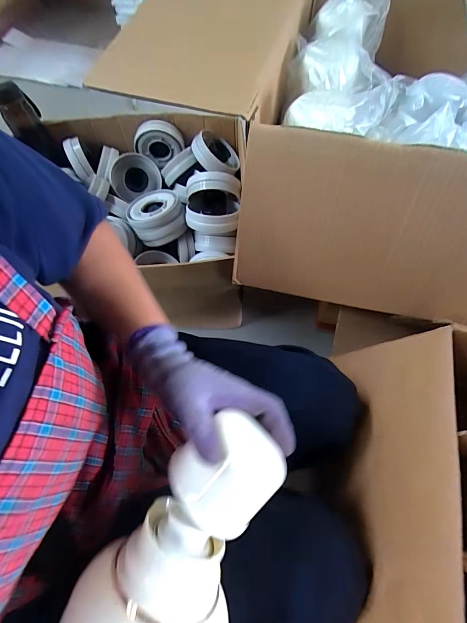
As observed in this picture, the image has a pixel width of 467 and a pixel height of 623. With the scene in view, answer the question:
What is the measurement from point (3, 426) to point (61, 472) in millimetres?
65

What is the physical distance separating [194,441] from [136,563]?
0.311ft

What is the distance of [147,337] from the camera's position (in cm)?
31.9

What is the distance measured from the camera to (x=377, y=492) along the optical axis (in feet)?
1.283

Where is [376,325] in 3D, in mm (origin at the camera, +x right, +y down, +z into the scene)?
(268, 26, 601)

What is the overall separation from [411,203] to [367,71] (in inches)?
8.53

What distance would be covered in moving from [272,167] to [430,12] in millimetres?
452

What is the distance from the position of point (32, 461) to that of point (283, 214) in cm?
36.2

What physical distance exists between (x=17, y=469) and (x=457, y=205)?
46.2cm

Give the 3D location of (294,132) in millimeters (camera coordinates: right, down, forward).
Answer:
(65, -190, 343)

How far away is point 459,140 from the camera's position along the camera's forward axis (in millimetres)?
354

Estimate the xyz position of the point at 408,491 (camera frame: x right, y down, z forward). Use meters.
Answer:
(0.193, 0.199, 0.356)

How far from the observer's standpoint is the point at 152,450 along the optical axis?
0.417 metres

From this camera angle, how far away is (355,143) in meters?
0.337

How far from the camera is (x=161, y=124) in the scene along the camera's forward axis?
725mm

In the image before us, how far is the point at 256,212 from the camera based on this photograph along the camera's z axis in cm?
42.2

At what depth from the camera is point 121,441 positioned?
0.378 meters

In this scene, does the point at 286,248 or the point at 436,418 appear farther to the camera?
the point at 286,248

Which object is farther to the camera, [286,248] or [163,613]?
[286,248]

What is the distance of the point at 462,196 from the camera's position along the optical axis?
0.344 m

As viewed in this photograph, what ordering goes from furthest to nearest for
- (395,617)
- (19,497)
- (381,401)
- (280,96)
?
(280,96) → (381,401) → (395,617) → (19,497)

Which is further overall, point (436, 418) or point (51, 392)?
point (436, 418)

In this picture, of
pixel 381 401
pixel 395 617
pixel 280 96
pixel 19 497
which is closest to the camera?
pixel 19 497
